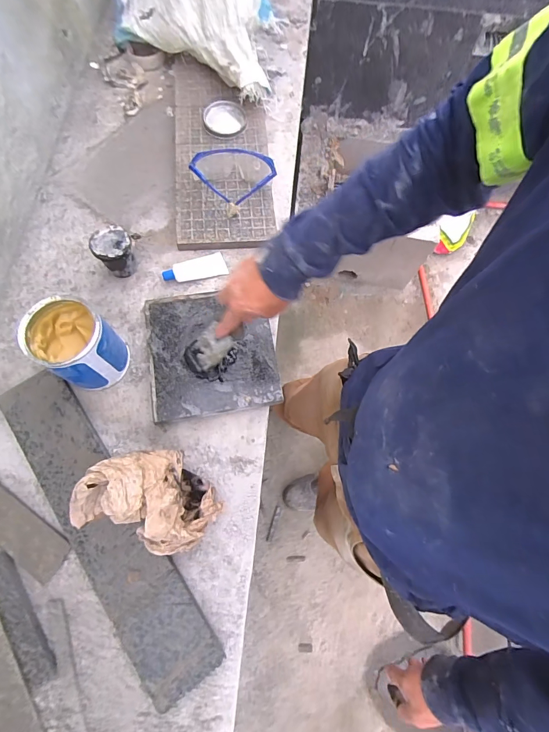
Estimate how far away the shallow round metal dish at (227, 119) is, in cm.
73.2
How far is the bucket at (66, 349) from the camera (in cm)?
52.4
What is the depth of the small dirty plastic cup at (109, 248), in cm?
61.3
